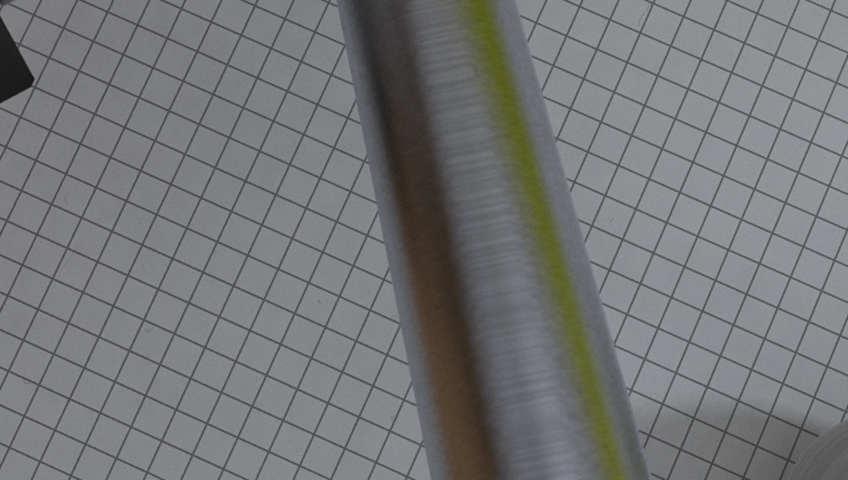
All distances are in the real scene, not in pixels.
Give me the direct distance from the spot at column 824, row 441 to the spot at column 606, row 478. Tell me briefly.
Best guess: 20.1 centimetres.
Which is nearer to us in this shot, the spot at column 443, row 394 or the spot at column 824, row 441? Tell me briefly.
The spot at column 443, row 394 is in front.
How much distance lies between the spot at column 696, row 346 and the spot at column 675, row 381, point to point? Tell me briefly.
Close to 1.3 centimetres.
